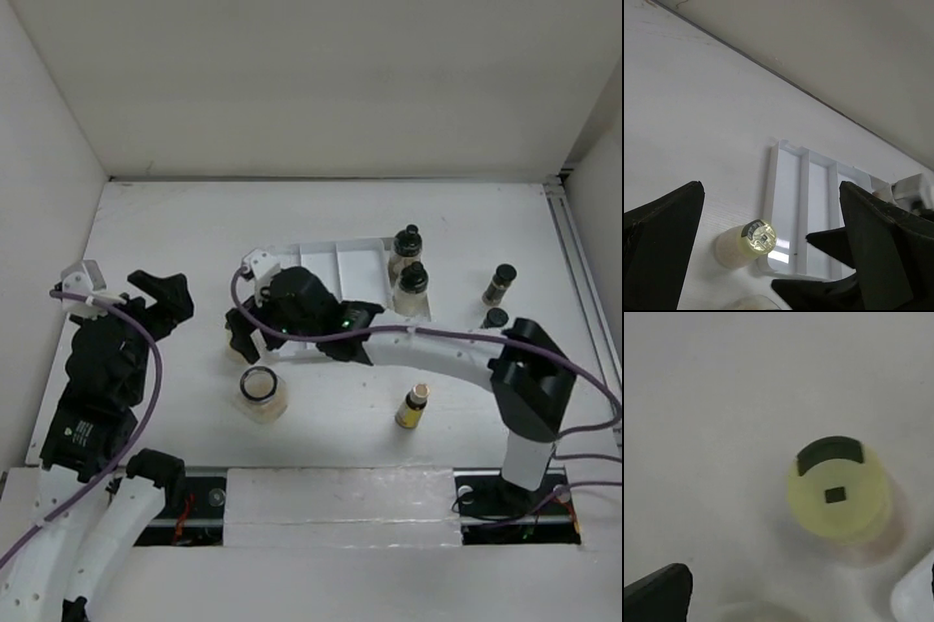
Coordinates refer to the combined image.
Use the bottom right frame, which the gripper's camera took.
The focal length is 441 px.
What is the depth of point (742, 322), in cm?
33.9
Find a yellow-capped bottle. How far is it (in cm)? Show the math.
Position in the image: (840, 498)
Opposite edges: (814, 533), (882, 465)
Size in pixels = √((882 - 814)² + (533 - 465)²) = 96 px
Physical size ≈ 4.2 cm
Depth = focal length × physical size / size in pixels = 441 × 4.2 / 96 = 19.3 cm
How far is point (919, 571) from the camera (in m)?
0.255
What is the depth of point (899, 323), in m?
0.312
